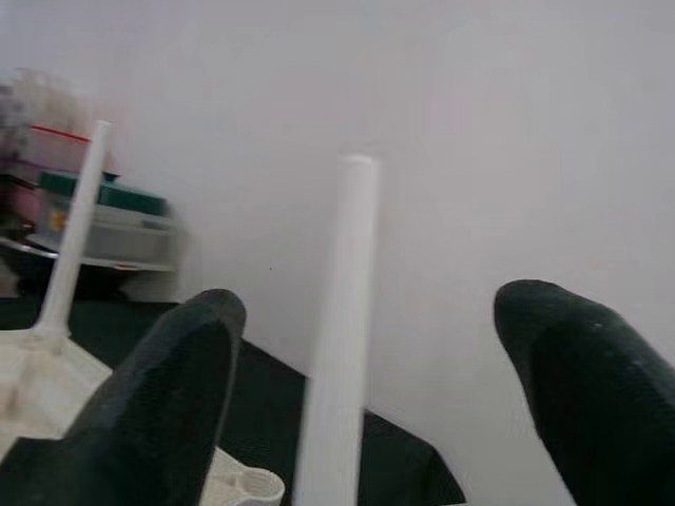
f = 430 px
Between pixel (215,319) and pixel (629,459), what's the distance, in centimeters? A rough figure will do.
approximately 7 cm
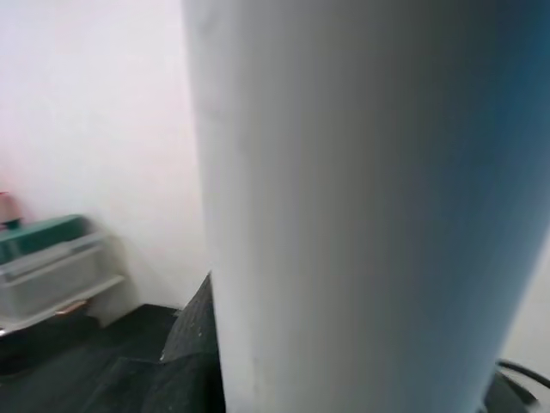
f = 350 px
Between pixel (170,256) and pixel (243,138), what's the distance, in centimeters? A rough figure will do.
approximately 83 cm
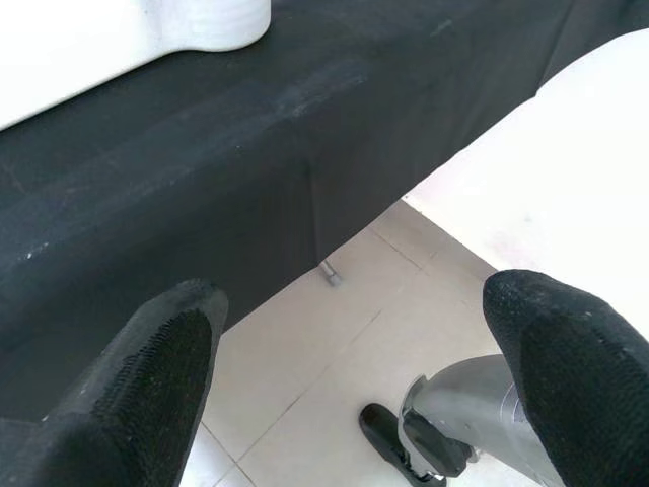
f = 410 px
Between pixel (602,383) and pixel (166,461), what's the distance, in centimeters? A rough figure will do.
approximately 7 cm
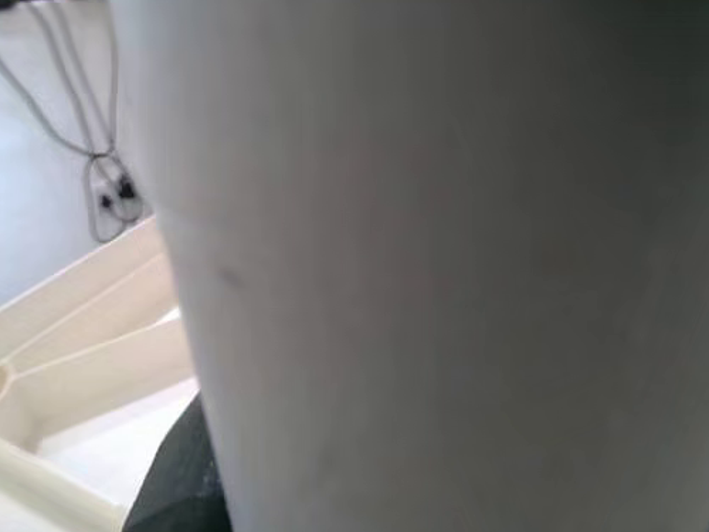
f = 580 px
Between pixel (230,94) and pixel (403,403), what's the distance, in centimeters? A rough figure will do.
approximately 3 cm
